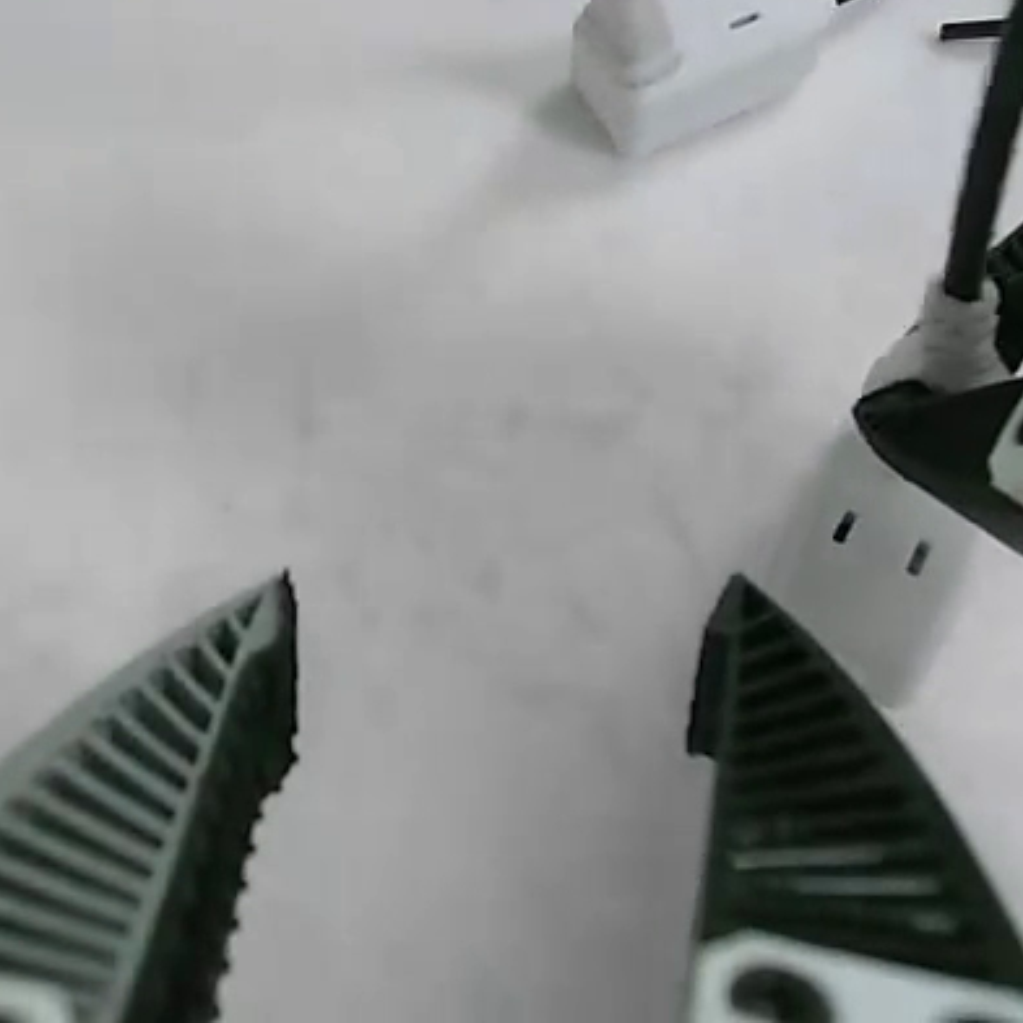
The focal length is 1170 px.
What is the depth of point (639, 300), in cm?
24.5
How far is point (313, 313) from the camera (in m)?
0.253
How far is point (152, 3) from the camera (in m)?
0.306
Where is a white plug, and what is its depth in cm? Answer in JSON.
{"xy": [683, 53], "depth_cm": 24.7}
